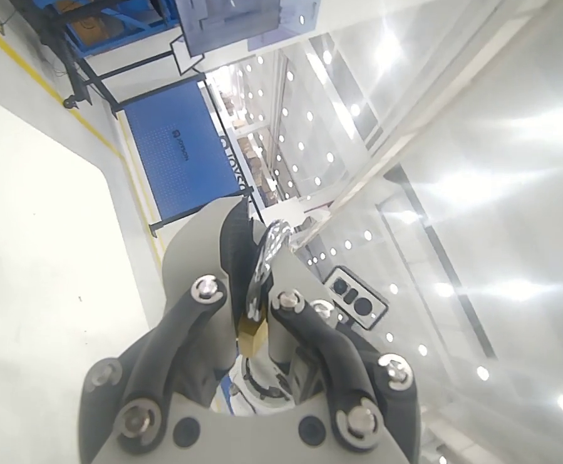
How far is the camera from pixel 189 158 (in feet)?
10.697

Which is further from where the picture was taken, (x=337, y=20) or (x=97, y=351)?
(x=337, y=20)

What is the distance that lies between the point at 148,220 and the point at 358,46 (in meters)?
3.988

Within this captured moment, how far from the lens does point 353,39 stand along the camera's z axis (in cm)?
446.3

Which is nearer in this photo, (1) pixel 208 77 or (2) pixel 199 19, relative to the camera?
(2) pixel 199 19

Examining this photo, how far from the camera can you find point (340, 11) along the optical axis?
326.7 cm

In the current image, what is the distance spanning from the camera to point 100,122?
275.7 cm

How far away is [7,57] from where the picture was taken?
148.9cm

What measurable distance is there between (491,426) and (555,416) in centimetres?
135.6

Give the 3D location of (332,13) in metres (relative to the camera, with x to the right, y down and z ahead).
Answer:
(0.575, -2.426, 3.253)

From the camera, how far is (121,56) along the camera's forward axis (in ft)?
8.703

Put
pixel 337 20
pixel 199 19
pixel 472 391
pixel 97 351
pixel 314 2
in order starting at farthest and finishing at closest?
pixel 472 391, pixel 337 20, pixel 314 2, pixel 199 19, pixel 97 351

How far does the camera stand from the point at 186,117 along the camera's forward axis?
10.885 feet

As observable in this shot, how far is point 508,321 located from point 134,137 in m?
5.186

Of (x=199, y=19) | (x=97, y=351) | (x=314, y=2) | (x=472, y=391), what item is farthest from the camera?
(x=472, y=391)

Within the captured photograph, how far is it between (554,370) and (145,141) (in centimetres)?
547.9

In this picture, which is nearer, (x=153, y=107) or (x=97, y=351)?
(x=97, y=351)

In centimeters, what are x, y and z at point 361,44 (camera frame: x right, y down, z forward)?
(120.8, -281.2, 446.4)

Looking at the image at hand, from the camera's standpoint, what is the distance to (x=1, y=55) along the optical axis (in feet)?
4.672

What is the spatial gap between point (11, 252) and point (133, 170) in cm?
329.4

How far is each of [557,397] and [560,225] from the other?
2146 millimetres

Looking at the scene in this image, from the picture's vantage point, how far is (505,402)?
14.358 ft

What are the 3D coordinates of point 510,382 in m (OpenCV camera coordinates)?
(3.173, 2.090, 4.201)
